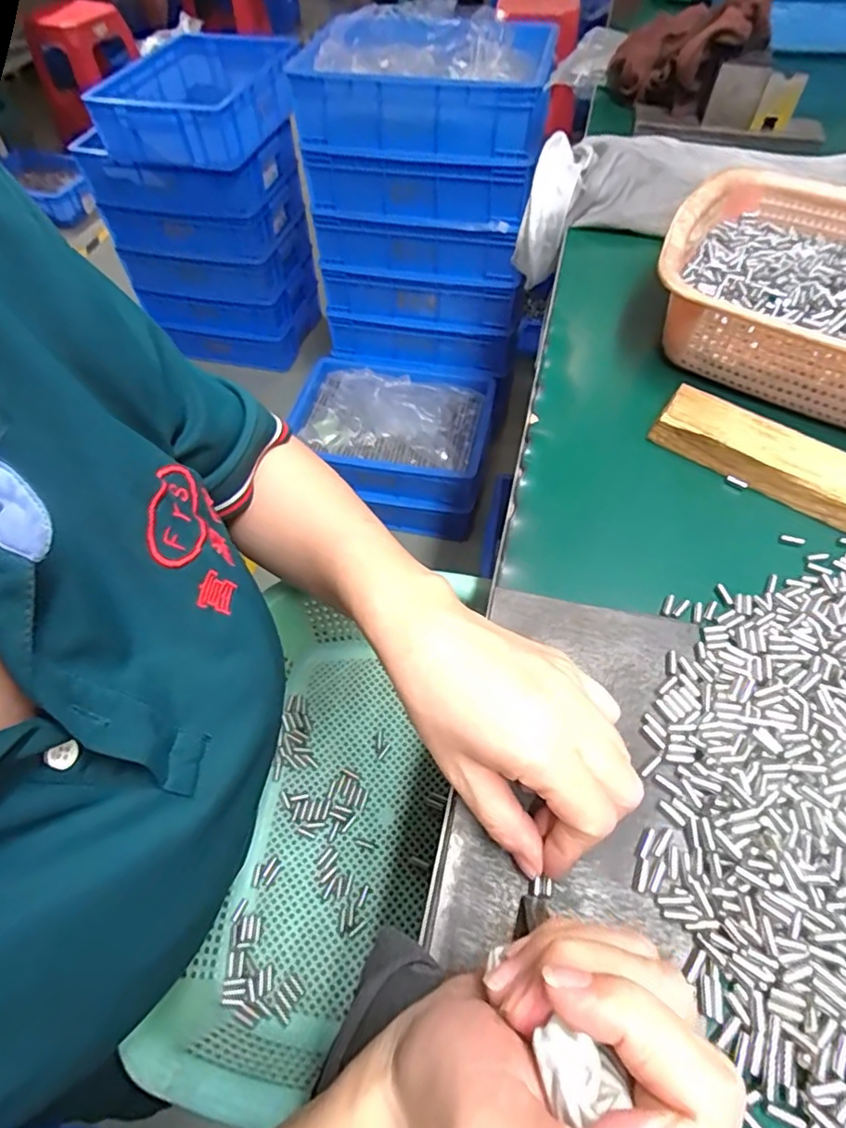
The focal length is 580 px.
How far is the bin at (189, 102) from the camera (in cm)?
117.4
